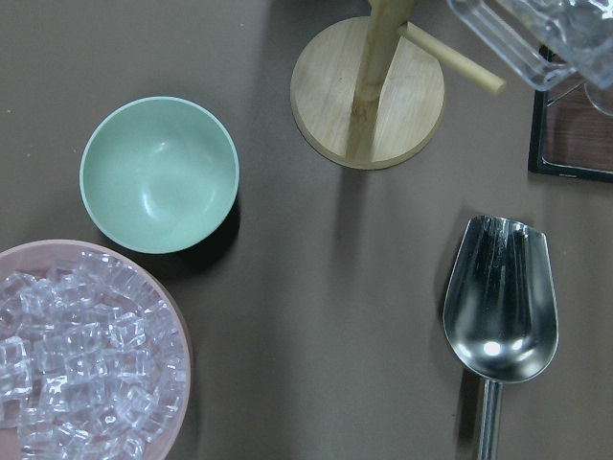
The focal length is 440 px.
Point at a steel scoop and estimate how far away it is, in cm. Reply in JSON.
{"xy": [499, 313], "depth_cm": 38.6}
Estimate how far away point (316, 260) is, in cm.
42.0
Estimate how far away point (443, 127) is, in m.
0.431
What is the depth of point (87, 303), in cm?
35.3
